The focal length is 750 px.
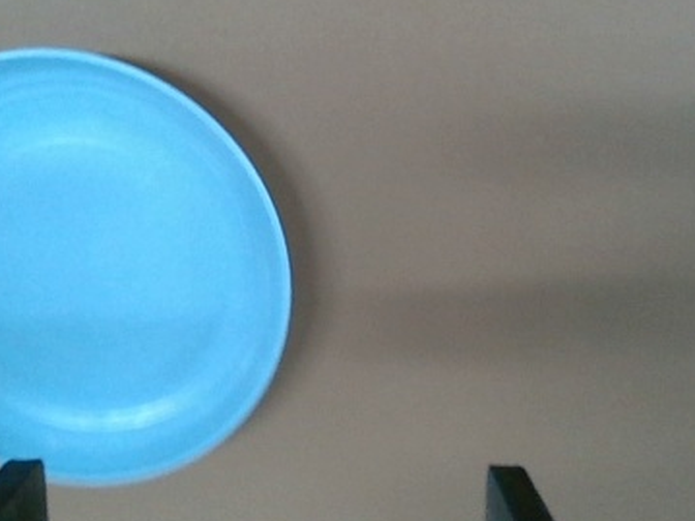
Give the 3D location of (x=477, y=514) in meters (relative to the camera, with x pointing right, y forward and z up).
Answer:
(0.064, 0.385, -0.126)

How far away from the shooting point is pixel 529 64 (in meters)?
0.314

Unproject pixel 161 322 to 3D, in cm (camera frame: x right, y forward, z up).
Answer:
(-8.7, 34.8, -2.8)

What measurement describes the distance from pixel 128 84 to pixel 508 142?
0.163 metres

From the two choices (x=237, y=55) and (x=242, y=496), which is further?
(x=242, y=496)

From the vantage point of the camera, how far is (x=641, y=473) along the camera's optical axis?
376 millimetres

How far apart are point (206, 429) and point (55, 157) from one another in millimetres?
141

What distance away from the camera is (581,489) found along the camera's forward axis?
0.379m

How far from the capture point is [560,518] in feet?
1.263

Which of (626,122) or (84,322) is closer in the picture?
(626,122)

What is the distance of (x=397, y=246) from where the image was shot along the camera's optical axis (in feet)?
1.120

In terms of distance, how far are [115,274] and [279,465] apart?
0.126 meters

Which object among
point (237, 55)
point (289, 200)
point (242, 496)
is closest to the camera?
point (237, 55)

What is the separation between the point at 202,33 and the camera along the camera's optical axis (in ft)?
1.024

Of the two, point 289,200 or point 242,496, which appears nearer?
point 289,200

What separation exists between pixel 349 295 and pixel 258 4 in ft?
0.445

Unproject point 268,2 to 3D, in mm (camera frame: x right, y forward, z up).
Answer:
(-33, 308, 108)

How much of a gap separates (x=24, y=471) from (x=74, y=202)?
0.211 meters

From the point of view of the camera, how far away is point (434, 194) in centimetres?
33.3

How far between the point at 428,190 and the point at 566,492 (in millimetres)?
169

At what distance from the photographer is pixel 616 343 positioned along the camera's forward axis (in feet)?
1.161

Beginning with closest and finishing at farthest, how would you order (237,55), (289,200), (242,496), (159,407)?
(237,55) → (289,200) → (159,407) → (242,496)

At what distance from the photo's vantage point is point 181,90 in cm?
32.0
